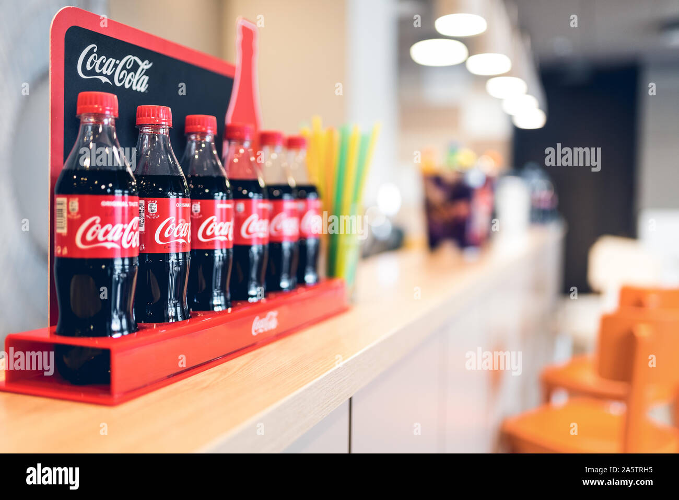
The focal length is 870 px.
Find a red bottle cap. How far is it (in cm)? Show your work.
Position in the image: (97, 103)
Edge pixels: (77, 103), (117, 104)
Size in the image = sqrt((117 - 77)^2 + (104 - 103)^2) = 40 px
Actual size ≈ 3.4 cm
Depth = focal length * actual size / size in the image = 870 * 3.4 / 40 = 74.0 cm
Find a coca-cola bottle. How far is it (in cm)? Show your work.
Position in the image: (95, 241)
Edge pixels: (89, 382), (99, 92)
Size in the image = sqrt((99 - 89)^2 + (382 - 92)^2) = 290 px
Actual size ≈ 24.3 cm
Depth = focal length * actual size / size in the image = 870 * 24.3 / 290 = 72.9 cm
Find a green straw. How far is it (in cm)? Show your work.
Position in the image: (337, 197)
Edge pixels: (330, 275), (346, 125)
Size in the image = sqrt((346 - 330)^2 + (275 - 125)^2) = 151 px
Actual size ≈ 18.6 cm
Depth = focal length * actual size / size in the image = 870 * 18.6 / 151 = 107.2 cm
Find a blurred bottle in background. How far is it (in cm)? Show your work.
Position in the image: (247, 216)
Edge pixels: (240, 125), (253, 300)
Size in the image = sqrt((253 - 240)^2 + (300 - 125)^2) = 175 px
Actual size ≈ 17.9 cm
Depth = focal length * actual size / size in the image = 870 * 17.9 / 175 = 89.0 cm
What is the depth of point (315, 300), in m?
0.982
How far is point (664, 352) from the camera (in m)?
1.327
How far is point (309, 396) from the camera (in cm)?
75.3
